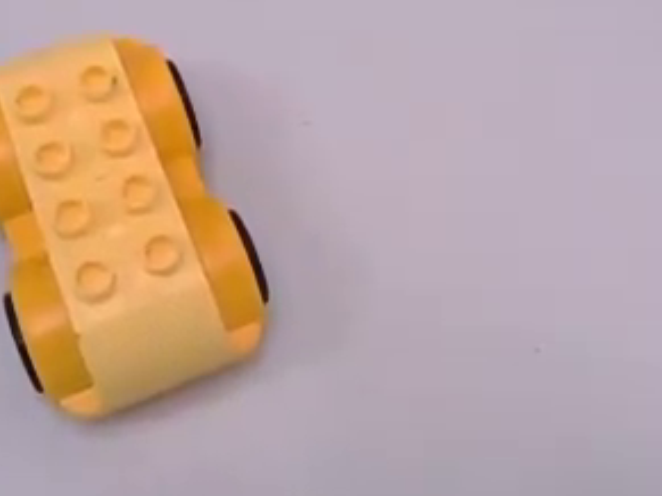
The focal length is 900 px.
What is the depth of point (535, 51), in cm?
28.0
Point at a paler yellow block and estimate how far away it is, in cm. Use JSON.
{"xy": [135, 292], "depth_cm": 19.9}
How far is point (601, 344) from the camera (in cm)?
24.2
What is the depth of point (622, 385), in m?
0.237
